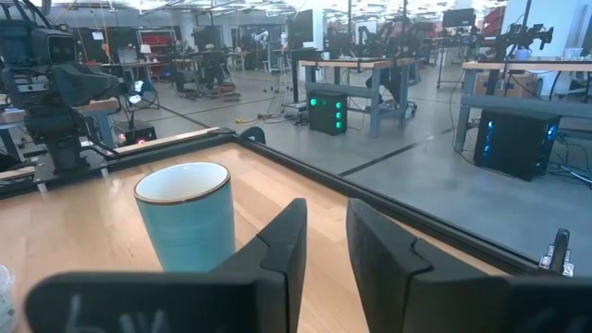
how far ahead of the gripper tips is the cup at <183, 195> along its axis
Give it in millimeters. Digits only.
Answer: 148
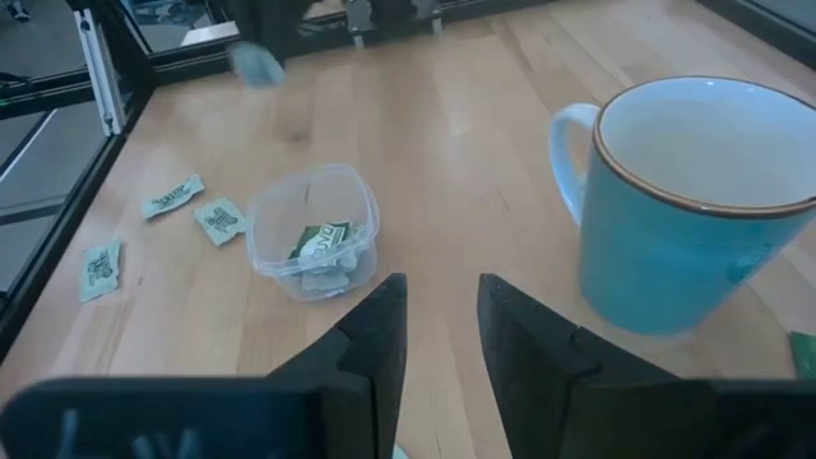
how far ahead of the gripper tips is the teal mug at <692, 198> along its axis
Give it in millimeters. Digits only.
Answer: 56
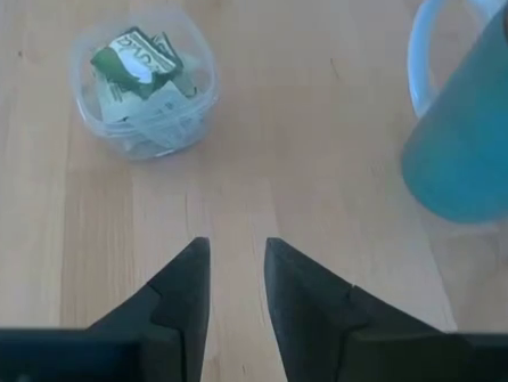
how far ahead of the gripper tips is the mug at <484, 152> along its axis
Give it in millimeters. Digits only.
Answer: 80
